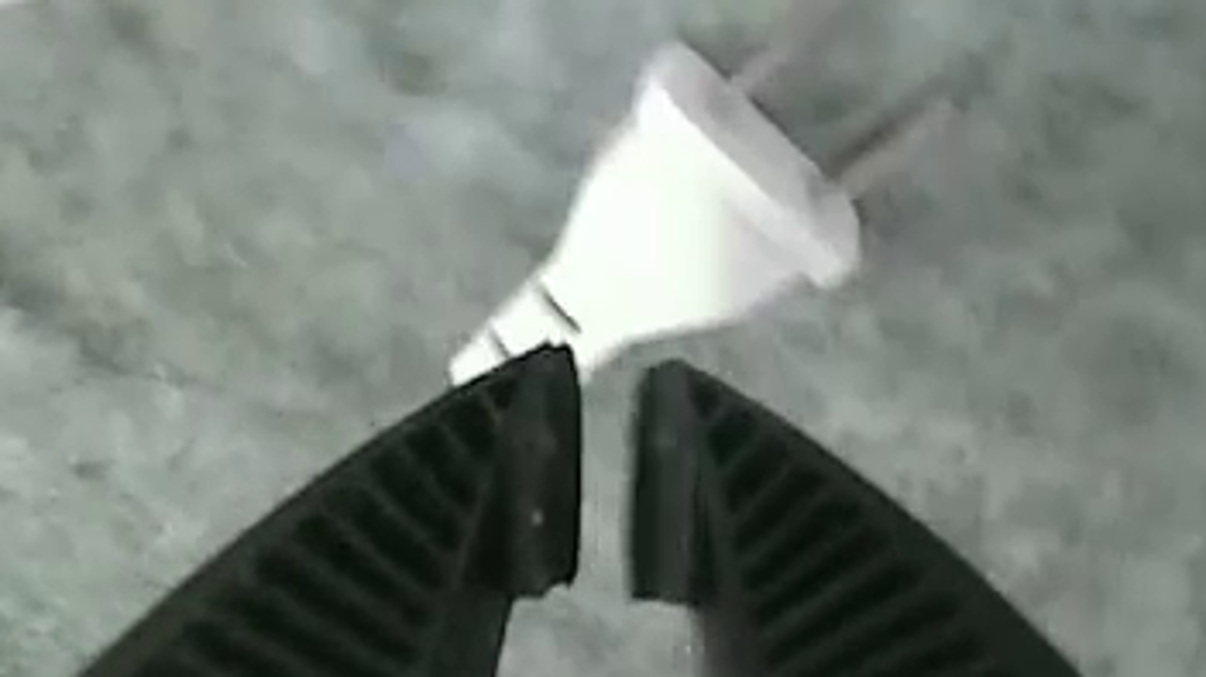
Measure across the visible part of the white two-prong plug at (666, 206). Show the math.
Physical span ≈ 2.2 cm
Endpoints: (596, 160), (788, 287)
Span in pixels = sqrt((788 - 596)^2 + (287 - 160)^2) = 230 px
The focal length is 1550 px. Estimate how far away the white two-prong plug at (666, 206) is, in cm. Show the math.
Depth = focal length * physical span / span in pixels = 1550 * 2.2 / 230 = 14.8 cm
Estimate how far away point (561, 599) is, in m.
0.175
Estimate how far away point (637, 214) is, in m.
0.139
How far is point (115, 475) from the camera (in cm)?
17.3
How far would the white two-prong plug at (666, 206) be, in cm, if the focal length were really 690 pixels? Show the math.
Depth = focal length * physical span / span in pixels = 690 * 2.2 / 230 = 6.6 cm
